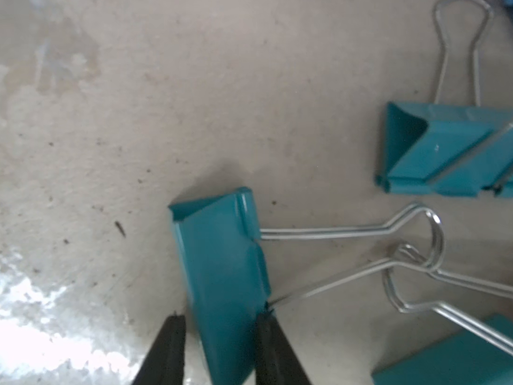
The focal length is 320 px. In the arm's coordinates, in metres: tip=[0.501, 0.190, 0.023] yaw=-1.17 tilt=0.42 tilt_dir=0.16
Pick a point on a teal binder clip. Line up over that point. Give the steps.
Teal binder clip: at (453, 149)
Where the gripper would land: (220, 338)
Gap right in the picture: about 0.064 m
Gap up in the picture: about 0.053 m
Picture right, in the arm's axes = (cos(yaw), sin(yaw)) = (cos(-1.17), sin(-1.17)) = (0.390, -0.921)
Picture up, in the arm's axes = (-sin(yaw), cos(yaw)) = (0.921, 0.390)
Move = gap right * picture right + gap up * picture up = 0.064 * (0.390, -0.921) + 0.053 * (0.921, 0.390) = (0.074, -0.038) m
Goal = tip + move = (0.501, 0.190) + (0.074, -0.038) = (0.575, 0.152) m
Distance to move = sqrt(0.074^2 + (-0.038)^2) = 0.083 m
Lined up before moving (within 0.02 m)? 0.083 >= 0.02, so no
